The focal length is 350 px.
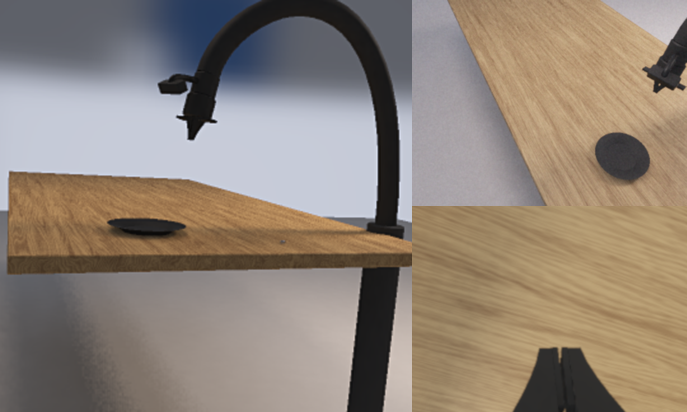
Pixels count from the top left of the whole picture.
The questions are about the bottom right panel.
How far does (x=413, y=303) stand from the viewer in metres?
0.306

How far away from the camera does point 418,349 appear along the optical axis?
1.074 ft

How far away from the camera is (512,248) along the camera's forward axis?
0.294 meters

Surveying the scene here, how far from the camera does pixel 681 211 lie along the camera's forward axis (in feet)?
0.972

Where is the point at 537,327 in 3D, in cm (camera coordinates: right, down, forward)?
(-1.2, 1.7, 33.0)

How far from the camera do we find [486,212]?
0.279 m

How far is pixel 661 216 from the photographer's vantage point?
296mm

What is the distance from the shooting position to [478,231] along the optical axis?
0.285 meters

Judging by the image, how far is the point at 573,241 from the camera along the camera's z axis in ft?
0.977

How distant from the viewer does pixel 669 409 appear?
0.394 meters

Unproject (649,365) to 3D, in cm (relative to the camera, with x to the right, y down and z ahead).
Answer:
(10.1, 5.8, 36.4)

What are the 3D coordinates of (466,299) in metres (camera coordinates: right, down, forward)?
(-0.075, -0.008, 0.310)
